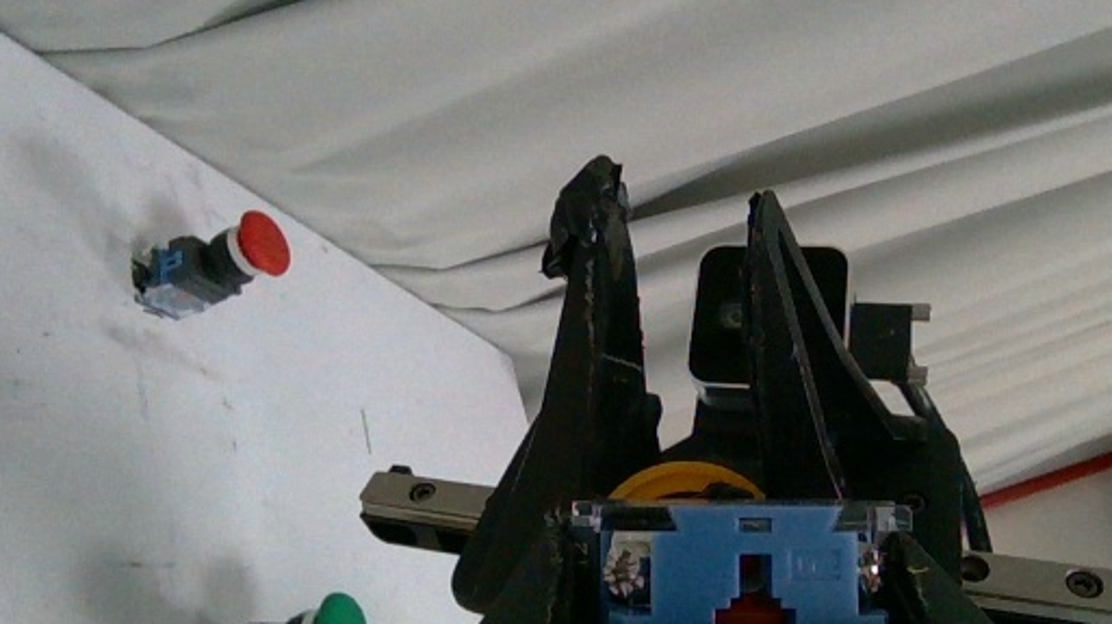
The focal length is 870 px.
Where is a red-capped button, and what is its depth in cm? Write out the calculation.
Location: (263, 243)
Edge pixels: (244, 214), (283, 274)
Apparent size = √((283 − 244)² + (274 − 214)²) = 72 px
Real size ≈ 3.8 cm
Distance from the camera = focal length × real size ÷ apparent size = 870 × 3.8 ÷ 72 = 45.9 cm
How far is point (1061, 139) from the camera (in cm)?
74.4
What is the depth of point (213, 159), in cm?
57.3
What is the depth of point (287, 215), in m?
0.641
